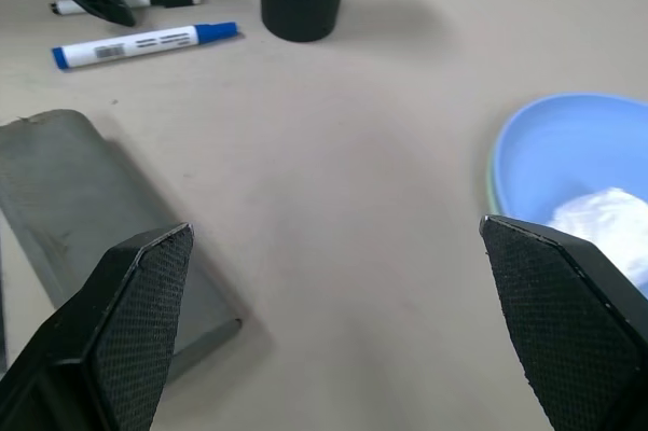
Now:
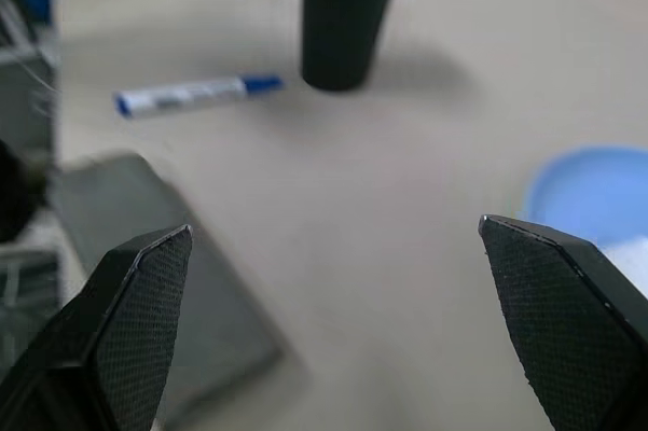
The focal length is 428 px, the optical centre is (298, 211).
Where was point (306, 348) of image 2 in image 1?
[267, 315]
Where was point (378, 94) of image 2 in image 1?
[344, 41]
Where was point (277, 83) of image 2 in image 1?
[235, 31]
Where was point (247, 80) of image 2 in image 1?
[201, 29]
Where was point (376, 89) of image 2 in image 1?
[343, 36]
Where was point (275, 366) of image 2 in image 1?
[234, 335]
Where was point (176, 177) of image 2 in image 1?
[122, 134]
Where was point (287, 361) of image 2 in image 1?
[245, 327]
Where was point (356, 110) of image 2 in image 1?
[320, 59]
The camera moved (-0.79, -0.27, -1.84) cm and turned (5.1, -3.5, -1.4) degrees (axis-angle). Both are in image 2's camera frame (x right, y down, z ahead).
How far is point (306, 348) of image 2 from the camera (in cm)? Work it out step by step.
Match in image 1: (267, 315)
Lens distortion: small
With the camera's turn undone = (267, 315) rotated by (-5.1, 3.5, 1.4) degrees = (290, 356)
Shift in x = 290 - 306 = -16 px
Pixels from centre = 290 - 298 = -8 px
Depth = (focal length × move right - pixels from centre × move ahead) / shift = (428 × (-0.79) - (-8) × (-1.84)) / (-16) = (-338.12 - 14.72) / (-16) = -352.84 / (-16) = 22.1 cm
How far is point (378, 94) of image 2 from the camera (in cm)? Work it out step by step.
Match in image 1: (344, 41)
Lens distortion: small
With the camera's turn undone = (344, 41) rotated by (-5.1, 3.5, 1.4) degrees = (372, 84)
Shift in y = 84 - 94 = -10 px
Pixels from centre = 84 - 211 = -127 px
Depth = (focal length × move down - pixels from centre × move ahead) / shift = (428 × (-0.27) - (-127) × (-1.84)) / (-10) = (-115.56 - 233.68) / (-10) = -349.24 / (-10) = 34.9 cm
